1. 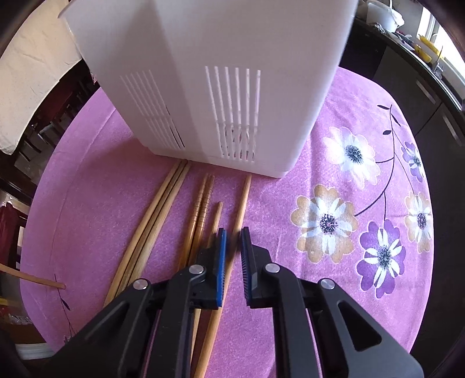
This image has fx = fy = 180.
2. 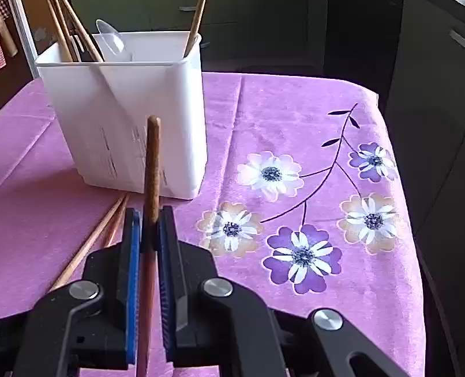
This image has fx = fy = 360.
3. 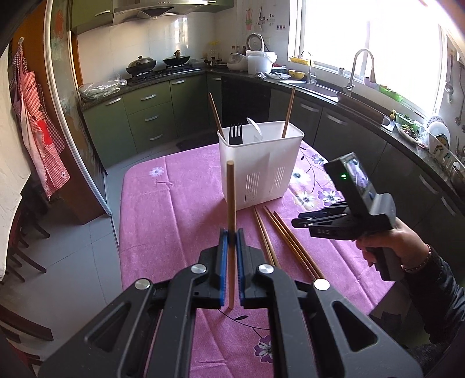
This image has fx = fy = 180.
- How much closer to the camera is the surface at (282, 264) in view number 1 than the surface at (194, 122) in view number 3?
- 176.1 cm.
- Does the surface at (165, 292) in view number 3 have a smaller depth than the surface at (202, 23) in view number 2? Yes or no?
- Yes.
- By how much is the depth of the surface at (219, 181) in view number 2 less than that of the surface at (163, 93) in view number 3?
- 106.9 cm.
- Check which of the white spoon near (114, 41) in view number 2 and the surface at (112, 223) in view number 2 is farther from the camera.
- The surface at (112, 223) in view number 2.
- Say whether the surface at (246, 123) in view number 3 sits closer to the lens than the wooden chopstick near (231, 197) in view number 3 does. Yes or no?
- No.
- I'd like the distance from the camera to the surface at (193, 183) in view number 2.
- 34.8 cm.
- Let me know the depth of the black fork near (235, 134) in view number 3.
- 30.6 cm.
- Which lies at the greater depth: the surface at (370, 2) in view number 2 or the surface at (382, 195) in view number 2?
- The surface at (370, 2) in view number 2.
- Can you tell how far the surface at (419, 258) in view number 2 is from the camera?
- 103.8 cm.
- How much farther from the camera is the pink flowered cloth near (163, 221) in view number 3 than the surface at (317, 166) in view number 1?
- 20.1 cm.
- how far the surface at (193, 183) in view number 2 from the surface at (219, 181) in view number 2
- 4.4 cm.
